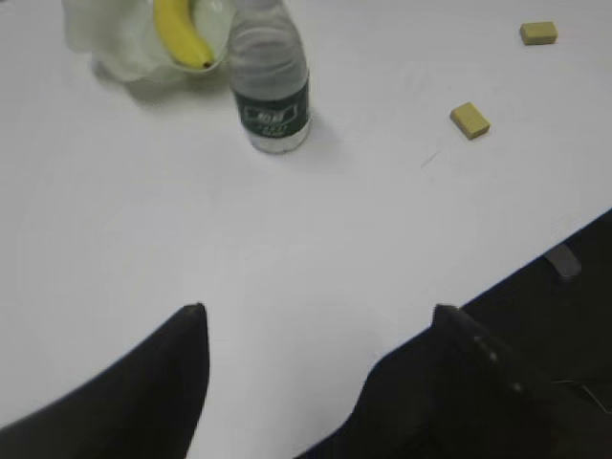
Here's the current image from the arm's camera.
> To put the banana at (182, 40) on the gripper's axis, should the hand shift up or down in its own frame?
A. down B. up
B
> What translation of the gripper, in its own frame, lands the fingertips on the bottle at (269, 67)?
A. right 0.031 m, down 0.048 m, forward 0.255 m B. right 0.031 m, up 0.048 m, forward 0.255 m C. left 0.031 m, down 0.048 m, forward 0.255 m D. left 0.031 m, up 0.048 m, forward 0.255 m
D
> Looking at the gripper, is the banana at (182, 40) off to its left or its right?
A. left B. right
A
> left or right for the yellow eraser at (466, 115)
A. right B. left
A
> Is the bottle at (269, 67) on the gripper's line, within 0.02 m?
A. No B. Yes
A
